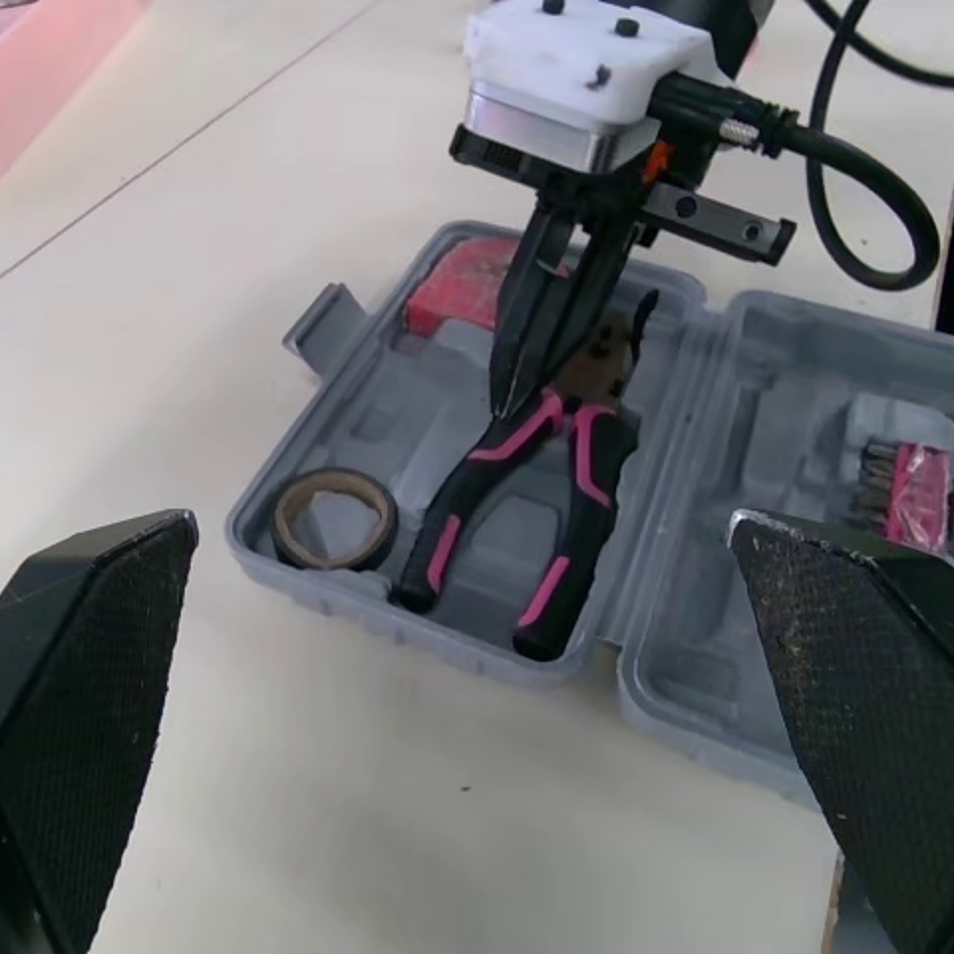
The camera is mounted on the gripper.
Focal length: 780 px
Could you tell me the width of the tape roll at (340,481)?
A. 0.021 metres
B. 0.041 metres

B

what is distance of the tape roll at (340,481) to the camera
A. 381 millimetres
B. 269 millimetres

B

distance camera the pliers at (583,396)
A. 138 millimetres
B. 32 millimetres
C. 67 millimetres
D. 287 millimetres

D

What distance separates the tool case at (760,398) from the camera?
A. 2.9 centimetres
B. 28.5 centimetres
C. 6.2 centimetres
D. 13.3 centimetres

B

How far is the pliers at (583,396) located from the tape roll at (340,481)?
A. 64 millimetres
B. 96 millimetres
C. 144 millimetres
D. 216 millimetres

B

